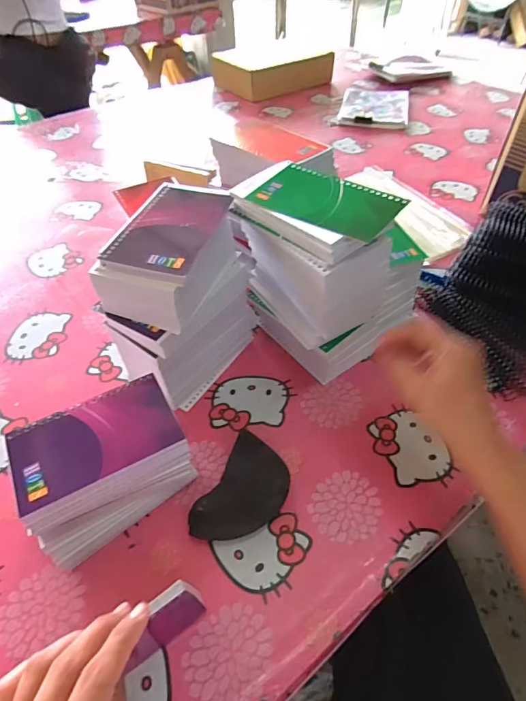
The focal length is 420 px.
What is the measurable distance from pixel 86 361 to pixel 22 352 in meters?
0.088

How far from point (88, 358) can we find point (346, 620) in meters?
0.388

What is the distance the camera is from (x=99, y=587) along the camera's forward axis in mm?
345

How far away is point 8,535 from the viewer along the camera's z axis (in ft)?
1.229

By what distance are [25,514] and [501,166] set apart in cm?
75.0

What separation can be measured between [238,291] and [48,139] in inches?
31.47

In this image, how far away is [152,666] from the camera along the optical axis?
0.311 meters

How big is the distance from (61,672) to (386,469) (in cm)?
30.1

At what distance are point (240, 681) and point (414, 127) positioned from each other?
104.6 cm

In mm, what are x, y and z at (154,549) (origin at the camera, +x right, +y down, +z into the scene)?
(-95, 173, 367)

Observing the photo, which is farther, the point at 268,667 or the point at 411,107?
the point at 411,107

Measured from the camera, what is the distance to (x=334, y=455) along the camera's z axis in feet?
1.388

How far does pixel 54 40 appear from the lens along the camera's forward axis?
1474 mm

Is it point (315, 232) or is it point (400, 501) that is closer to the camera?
point (315, 232)

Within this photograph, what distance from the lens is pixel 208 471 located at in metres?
0.414

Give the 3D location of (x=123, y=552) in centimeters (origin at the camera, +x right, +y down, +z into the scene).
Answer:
(-12.0, 17.5, 36.4)

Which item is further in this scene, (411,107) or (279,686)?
(411,107)

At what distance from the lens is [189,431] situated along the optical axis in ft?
1.449

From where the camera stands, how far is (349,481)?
0.405 metres

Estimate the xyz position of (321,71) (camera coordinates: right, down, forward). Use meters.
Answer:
(0.161, -0.760, 1.148)

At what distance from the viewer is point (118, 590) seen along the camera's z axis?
0.344 meters

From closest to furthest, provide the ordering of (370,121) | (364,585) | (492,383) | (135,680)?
(135,680), (364,585), (492,383), (370,121)

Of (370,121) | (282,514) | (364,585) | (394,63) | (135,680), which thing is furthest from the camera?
(394,63)
